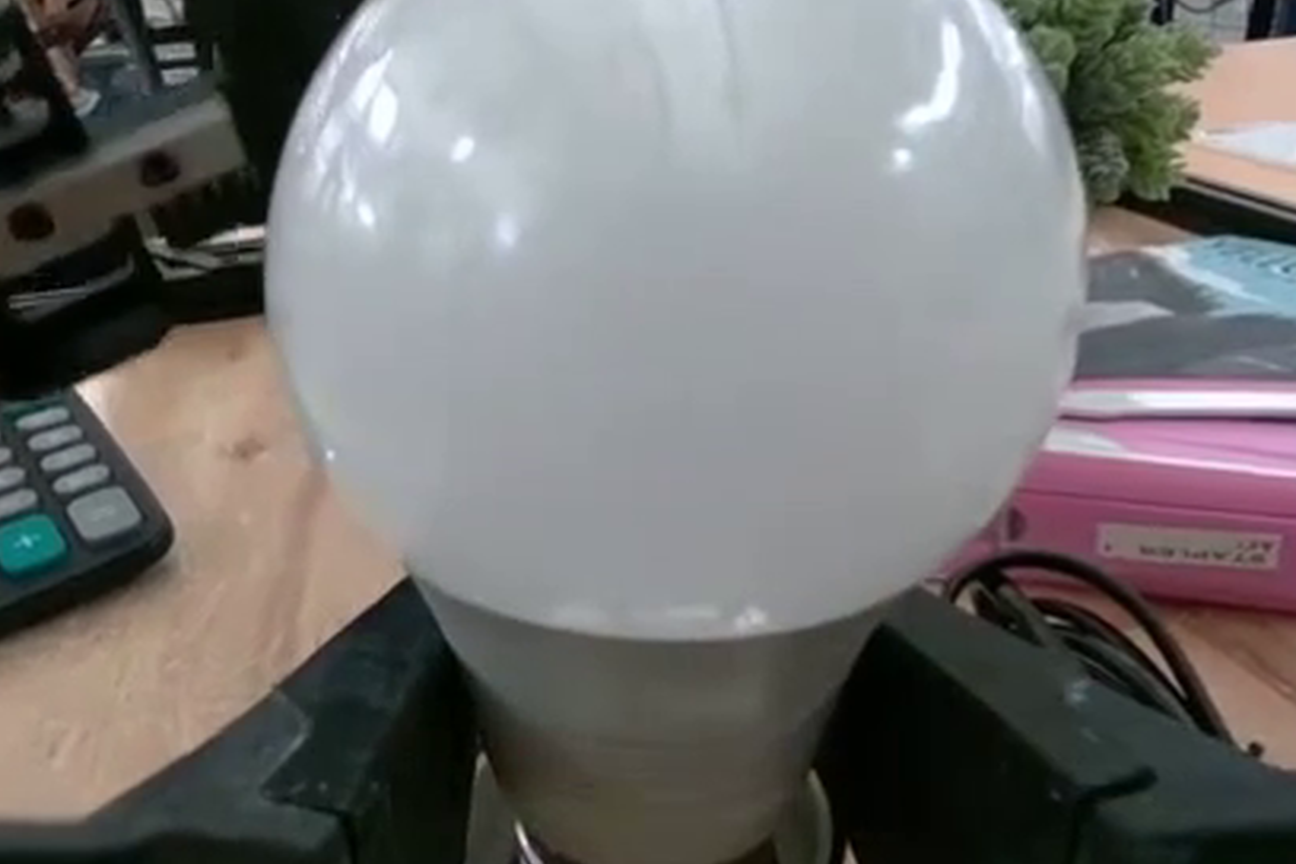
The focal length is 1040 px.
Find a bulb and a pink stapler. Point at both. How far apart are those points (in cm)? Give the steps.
Bulb: pixel (681, 211), depth ≈ 5.7 cm
Pink stapler: pixel (1259, 497), depth ≈ 22.9 cm
Offset across the image ≈ 15.6 cm
Depth offset = 22.9 - 5.7 = 17.2 cm
Distance = sqrt(offset across the image^2 + depth offset^2) = sqrt(15.6^2 + 17.2^2) = 23.2 cm
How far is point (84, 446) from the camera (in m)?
0.323
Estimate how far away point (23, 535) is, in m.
0.287
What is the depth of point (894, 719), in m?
0.082
